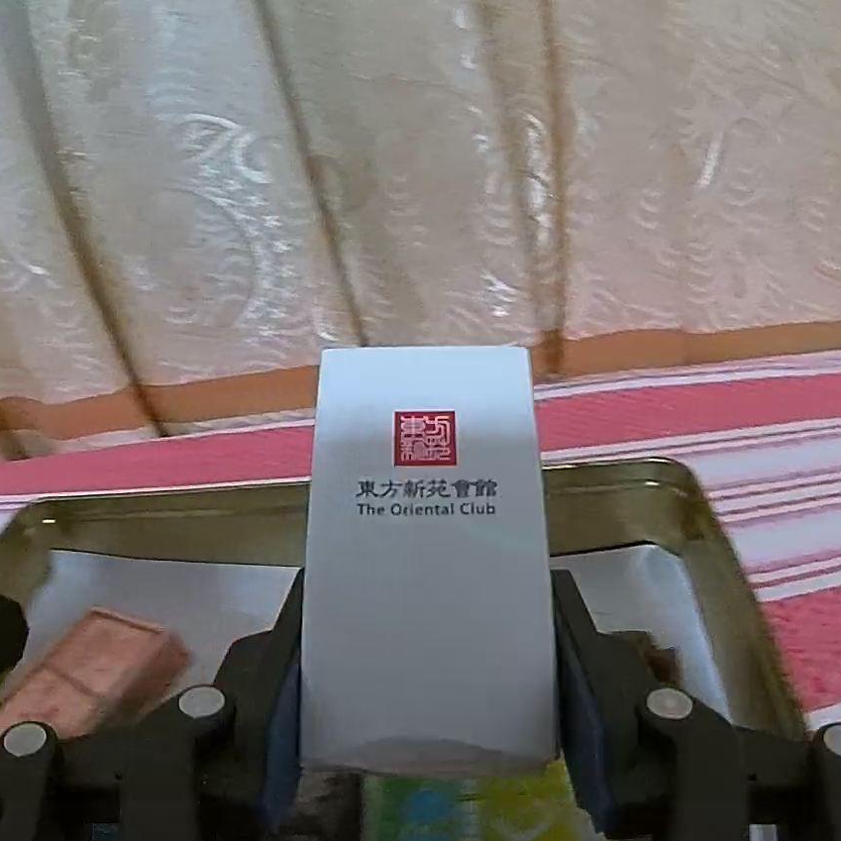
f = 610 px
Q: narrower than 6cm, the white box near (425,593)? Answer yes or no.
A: Yes.
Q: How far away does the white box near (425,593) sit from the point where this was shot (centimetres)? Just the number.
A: 9.4
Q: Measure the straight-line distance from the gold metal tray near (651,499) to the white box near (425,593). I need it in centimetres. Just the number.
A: 14.6
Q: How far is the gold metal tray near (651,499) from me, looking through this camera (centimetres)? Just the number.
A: 21.4
